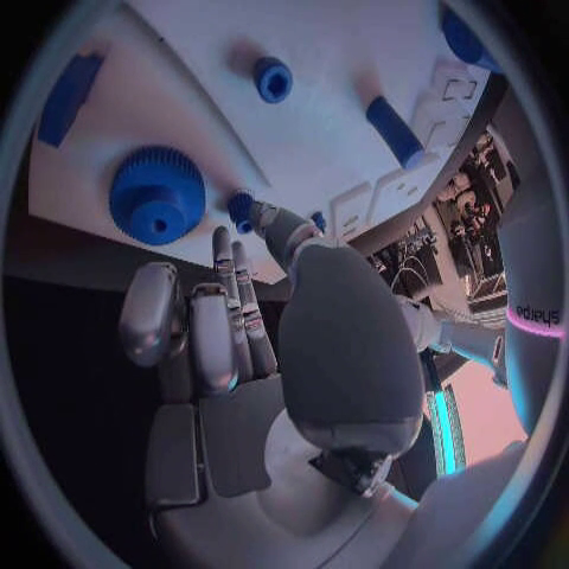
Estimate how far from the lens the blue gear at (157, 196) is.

63 millimetres.

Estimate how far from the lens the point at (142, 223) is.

67 millimetres.

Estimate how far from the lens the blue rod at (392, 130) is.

59 millimetres.

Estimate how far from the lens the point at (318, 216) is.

179 millimetres.

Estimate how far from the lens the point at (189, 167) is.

70 millimetres.

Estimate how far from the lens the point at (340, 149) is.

106 millimetres.

